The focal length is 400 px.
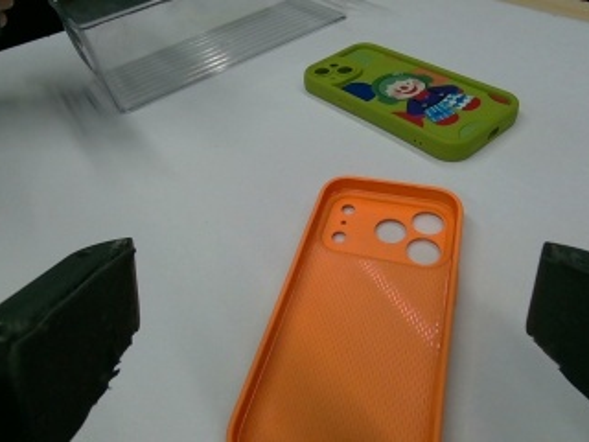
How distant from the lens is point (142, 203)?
0.260 m

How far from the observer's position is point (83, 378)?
65 mm

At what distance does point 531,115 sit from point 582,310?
0.776 feet

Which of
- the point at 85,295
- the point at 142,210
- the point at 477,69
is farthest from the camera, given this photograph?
the point at 477,69

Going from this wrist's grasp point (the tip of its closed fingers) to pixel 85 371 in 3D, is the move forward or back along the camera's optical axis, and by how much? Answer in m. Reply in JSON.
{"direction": "back", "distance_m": 0.047}

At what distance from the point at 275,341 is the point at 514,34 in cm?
34.3

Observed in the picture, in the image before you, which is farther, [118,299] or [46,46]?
[46,46]

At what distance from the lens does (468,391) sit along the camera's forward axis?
0.516 feet

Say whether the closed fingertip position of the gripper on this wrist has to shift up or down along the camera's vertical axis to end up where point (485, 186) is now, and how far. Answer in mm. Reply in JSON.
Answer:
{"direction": "up", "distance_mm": 26}

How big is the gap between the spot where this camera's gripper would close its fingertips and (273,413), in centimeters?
8.7

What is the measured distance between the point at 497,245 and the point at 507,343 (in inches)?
2.11

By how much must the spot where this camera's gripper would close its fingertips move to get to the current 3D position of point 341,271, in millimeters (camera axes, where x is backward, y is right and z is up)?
(-89, 15, -19)

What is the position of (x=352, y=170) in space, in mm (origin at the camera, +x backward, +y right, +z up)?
(-254, 37, 32)

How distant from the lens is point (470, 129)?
251 mm

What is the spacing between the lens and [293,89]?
33.1 cm

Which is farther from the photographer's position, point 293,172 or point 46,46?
point 46,46

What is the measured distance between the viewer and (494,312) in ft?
0.585

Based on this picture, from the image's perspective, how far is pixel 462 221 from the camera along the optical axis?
0.203 meters

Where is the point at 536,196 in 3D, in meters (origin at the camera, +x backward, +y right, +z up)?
(-0.220, 0.134, 0.014)

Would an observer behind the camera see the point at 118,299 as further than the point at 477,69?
No

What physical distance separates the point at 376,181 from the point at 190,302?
121mm

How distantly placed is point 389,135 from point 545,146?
0.313 ft

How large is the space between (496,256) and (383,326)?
70mm

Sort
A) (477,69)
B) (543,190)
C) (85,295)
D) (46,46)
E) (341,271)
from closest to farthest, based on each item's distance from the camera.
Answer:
(85,295) → (341,271) → (543,190) → (477,69) → (46,46)

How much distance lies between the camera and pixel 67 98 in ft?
1.234

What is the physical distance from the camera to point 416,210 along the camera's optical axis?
0.728ft

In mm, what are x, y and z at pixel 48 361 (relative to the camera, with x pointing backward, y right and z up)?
(-58, -36, -20)
